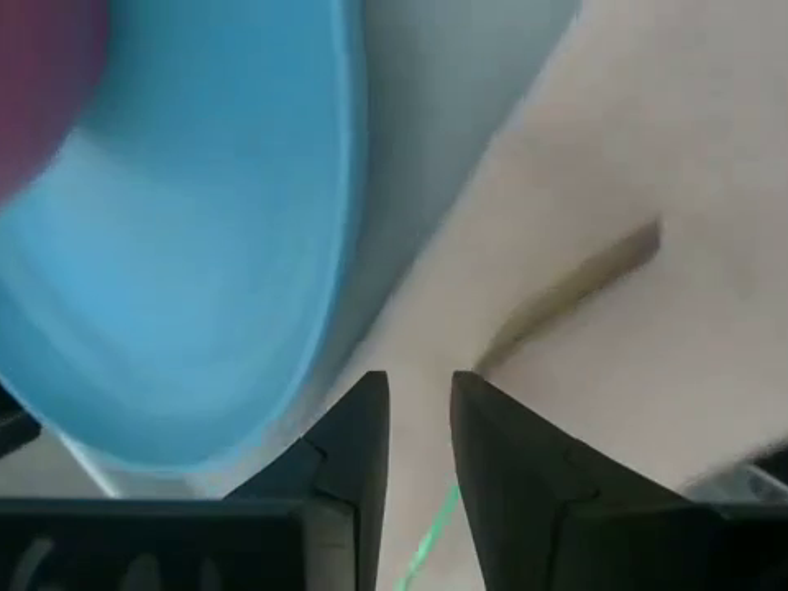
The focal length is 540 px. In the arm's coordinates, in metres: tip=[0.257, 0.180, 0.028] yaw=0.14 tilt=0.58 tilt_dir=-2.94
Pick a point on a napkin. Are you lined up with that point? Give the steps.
Napkin: at (695, 214)
Spot straight below the gripper: (481, 332)
Offset right in the image ≈ 0.040 m
Offset up in the image ≈ 0.036 m
Image right, in the arm's axes = (cos(yaw), sin(yaw)) = (cos(0.14), sin(0.14)) = (0.990, 0.140)
Image up, in the arm's axes = (-sin(yaw), cos(yaw)) = (-0.140, 0.990)
Move = offset right × image right + offset up × image up = 0.040 × (0.990, 0.140) + 0.036 × (-0.140, 0.990) = (0.035, 0.041) m
New position = tip + move = (0.257, 0.180) + (0.035, 0.041) = (0.292, 0.221) m
Distance to move = √(0.035² + 0.041²) = 0.054 m
Lined up (within 0.02 m)? 0.054 ≥ 0.02, so no
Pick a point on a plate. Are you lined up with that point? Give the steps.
Plate: at (204, 247)
Spot straight below the gripper: (481, 332)
Offset right in the image ≈ -0.095 m
Offset up in the image ≈ 0.007 m
Image right, in the arm's axes = (cos(yaw), sin(yaw)) = (cos(0.14), sin(0.14)) = (0.990, 0.140)
Image up, in the arm's axes = (-sin(yaw), cos(yaw)) = (-0.140, 0.990)
Move = offset right × image right + offset up × image up = -0.095 × (0.990, 0.140) + 0.007 × (-0.140, 0.990) = (-0.095, -0.006) m
New position = tip + move = (0.257, 0.180) + (-0.095, -0.006) = (0.162, 0.174) m
Distance to move = √((-0.095)² + (-0.006)²) = 0.095 m
Lined up (within 0.02 m)? 0.095 ≥ 0.02, so no
